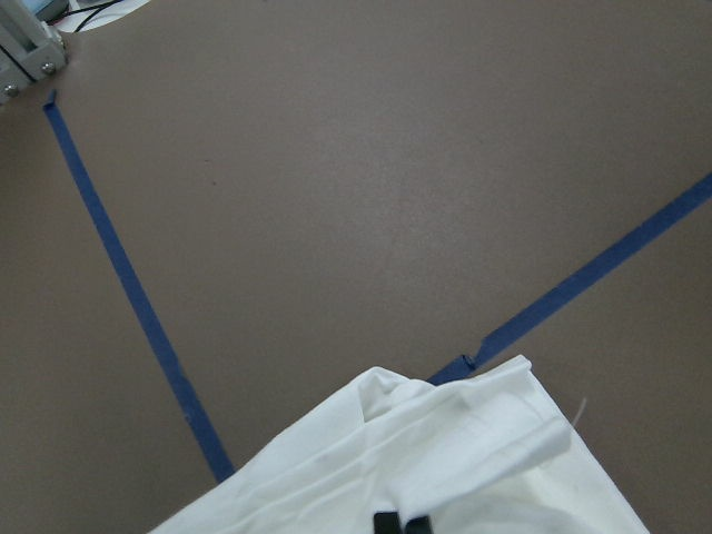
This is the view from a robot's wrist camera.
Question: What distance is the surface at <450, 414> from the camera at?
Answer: I'd say 22.3 cm.

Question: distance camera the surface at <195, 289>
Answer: I'd estimate 29.9 cm.

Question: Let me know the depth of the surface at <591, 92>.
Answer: The camera is 30.8 cm from the surface at <591, 92>.

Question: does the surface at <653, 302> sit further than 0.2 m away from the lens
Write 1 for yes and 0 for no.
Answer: 1

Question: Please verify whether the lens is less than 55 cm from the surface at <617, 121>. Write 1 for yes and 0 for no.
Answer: 1

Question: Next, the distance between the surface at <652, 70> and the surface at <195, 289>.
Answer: About 30.0 cm.

